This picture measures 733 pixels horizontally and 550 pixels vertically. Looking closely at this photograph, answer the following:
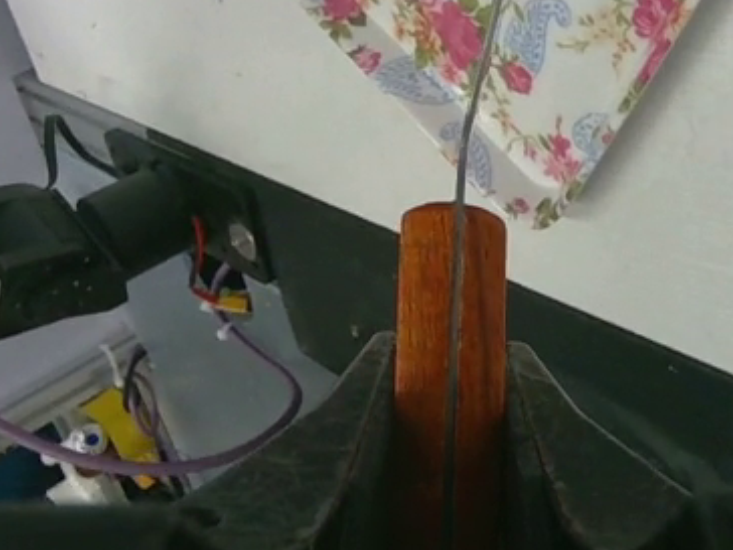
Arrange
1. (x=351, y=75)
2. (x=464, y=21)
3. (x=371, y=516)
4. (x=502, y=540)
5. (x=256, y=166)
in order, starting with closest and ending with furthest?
(x=371, y=516) → (x=502, y=540) → (x=464, y=21) → (x=351, y=75) → (x=256, y=166)

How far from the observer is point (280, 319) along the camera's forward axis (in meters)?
0.603

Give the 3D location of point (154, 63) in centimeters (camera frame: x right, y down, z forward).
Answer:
(-13.2, -13.3, 56.3)

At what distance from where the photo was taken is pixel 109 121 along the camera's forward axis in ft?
2.219

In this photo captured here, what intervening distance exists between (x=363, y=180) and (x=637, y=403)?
6.73 inches

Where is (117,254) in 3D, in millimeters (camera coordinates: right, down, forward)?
(-156, -13, 577)

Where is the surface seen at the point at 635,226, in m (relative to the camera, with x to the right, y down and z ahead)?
(0.094, -0.017, 0.297)

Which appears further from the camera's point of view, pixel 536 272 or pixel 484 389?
pixel 536 272

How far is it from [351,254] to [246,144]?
96 millimetres

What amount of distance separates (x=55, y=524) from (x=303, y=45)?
397 millimetres

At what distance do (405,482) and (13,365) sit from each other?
2.858 ft

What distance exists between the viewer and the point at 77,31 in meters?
0.643

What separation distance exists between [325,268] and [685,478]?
242 mm

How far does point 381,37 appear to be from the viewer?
35.4 cm

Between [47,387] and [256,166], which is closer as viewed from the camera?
[256,166]

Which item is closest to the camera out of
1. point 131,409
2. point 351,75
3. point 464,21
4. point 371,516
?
point 371,516

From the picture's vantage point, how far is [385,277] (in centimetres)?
45.8

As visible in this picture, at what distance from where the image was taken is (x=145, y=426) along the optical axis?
1.054 m

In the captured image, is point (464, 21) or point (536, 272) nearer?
point (464, 21)

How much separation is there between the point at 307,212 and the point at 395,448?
15.62 inches

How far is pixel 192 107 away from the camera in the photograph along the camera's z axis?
1.805 ft

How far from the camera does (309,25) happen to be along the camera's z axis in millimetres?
401

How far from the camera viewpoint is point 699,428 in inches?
12.67
